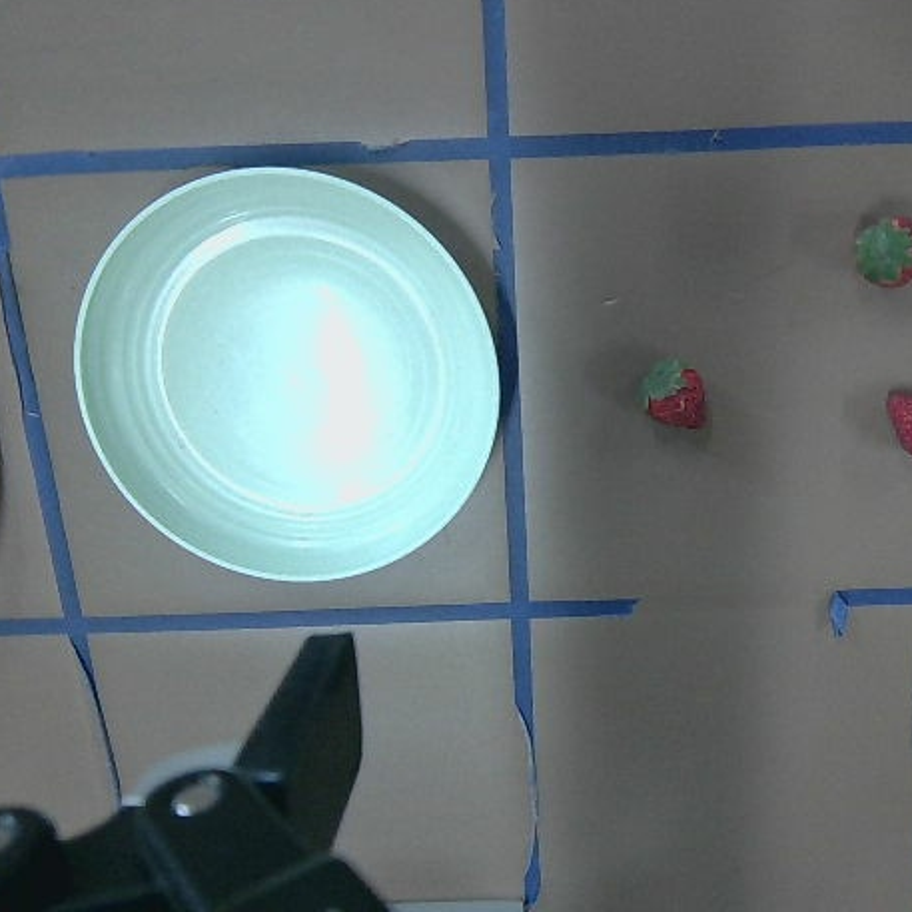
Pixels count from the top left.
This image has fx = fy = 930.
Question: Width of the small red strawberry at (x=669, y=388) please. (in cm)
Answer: About 3.0 cm

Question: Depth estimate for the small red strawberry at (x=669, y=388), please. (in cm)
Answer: About 45.9 cm

